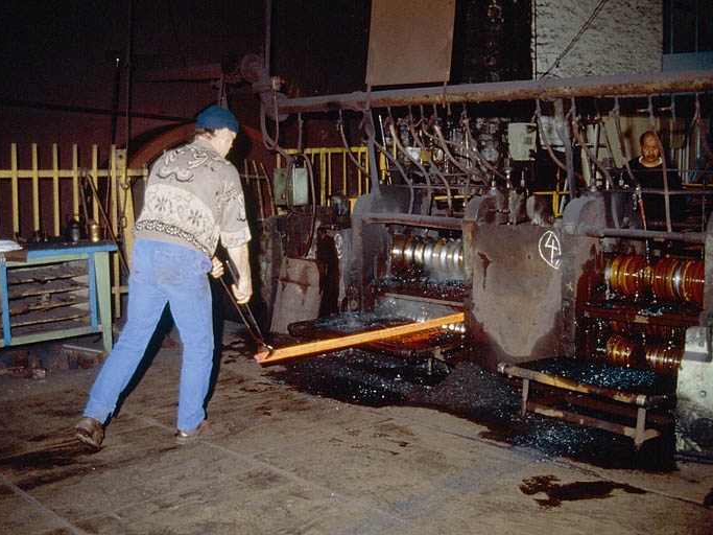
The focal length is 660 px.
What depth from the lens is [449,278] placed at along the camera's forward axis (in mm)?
7777

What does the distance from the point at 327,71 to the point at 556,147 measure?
7027mm

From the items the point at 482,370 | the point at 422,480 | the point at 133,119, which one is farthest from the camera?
the point at 133,119

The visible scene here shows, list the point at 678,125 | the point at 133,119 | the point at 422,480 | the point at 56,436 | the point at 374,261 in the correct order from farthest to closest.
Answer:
1. the point at 678,125
2. the point at 133,119
3. the point at 374,261
4. the point at 56,436
5. the point at 422,480

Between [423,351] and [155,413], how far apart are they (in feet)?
8.13

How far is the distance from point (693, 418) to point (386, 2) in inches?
209

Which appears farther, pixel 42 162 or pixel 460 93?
pixel 42 162

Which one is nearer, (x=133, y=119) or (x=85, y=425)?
(x=85, y=425)

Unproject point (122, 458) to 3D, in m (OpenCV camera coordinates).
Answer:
(-1.62, 1.32, 4.54)

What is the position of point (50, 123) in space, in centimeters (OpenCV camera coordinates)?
(-429, -201, 915)

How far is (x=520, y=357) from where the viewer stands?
629cm

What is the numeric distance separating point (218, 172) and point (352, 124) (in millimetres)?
9393

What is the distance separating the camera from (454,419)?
5426mm

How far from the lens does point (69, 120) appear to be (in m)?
9.34

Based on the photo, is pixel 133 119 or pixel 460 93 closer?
pixel 460 93

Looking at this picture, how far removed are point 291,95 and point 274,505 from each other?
6.63 meters

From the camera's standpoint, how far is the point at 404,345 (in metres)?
6.45

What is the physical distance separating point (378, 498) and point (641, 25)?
58.7ft

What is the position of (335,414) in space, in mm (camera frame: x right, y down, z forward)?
(-175, 1226, 5517)

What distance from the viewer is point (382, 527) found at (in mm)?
3600

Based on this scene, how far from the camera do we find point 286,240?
8.63 meters

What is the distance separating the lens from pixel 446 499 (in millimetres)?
3949

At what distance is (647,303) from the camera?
5786 mm
